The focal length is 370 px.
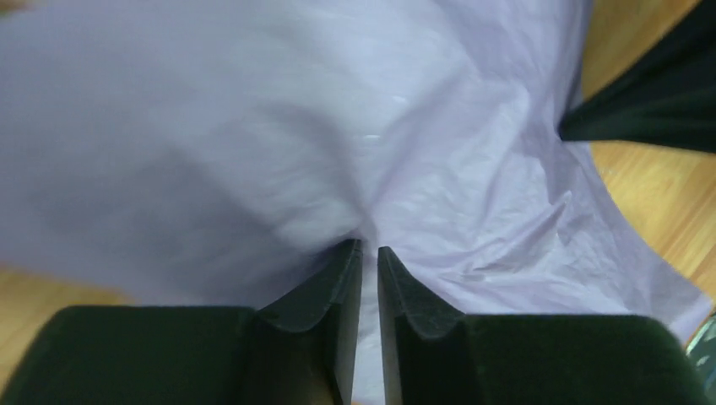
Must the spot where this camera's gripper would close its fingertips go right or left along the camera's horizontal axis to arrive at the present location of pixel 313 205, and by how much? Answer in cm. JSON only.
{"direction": "left", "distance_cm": 2.0}

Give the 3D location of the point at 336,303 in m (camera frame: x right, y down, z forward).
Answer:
(-0.007, 0.025, 0.094)

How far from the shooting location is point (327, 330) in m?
0.08

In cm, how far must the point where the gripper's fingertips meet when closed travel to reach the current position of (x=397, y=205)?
2.7

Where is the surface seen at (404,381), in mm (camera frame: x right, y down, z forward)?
(7, 31, 63)

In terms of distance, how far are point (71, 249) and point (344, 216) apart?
98 mm

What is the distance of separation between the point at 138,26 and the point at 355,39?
71 mm

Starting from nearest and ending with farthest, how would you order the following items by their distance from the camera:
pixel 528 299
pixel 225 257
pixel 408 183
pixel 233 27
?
pixel 233 27, pixel 225 257, pixel 408 183, pixel 528 299

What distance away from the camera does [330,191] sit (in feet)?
0.49

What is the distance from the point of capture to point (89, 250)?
0.12 metres

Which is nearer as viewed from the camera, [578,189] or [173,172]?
[173,172]

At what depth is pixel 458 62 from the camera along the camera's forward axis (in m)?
0.16

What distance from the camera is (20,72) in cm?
10.1

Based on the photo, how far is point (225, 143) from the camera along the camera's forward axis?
0.419 ft

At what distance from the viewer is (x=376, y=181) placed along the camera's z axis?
0.15 metres

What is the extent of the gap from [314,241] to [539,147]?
5.04 inches

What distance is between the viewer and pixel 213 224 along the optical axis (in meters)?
0.13

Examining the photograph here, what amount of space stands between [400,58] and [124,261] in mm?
131

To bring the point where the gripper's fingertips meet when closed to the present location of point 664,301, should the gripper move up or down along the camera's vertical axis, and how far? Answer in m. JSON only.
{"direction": "down", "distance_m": 0.042}

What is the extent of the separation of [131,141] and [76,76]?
0.073 ft

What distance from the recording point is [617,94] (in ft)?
0.58

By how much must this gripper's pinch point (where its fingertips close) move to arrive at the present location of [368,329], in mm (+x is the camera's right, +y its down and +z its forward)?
(3, 39, 22)

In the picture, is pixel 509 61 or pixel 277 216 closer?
pixel 277 216

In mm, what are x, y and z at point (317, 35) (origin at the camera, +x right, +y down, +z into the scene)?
(-17, -62, 130)

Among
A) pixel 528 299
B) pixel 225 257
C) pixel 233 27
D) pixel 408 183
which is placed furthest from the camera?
pixel 528 299

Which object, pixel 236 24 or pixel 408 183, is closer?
pixel 236 24

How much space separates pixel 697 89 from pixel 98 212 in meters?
0.23
